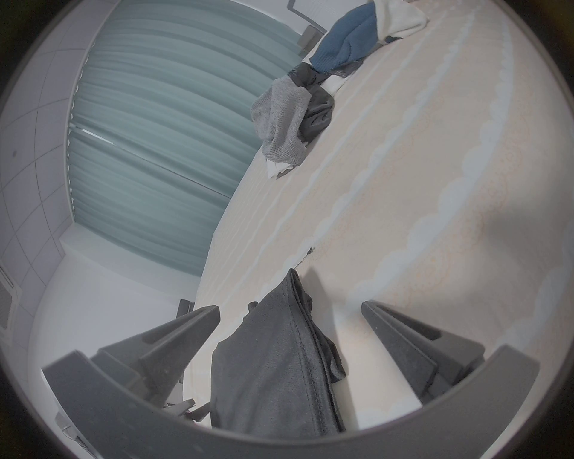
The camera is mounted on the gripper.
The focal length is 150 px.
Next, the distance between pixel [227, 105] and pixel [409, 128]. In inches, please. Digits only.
58.0
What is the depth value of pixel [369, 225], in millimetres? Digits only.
108
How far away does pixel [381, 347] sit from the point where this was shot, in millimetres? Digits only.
67
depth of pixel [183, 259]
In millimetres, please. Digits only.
2037
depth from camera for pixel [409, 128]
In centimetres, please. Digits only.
9.6
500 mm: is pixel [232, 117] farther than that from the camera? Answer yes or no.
Yes
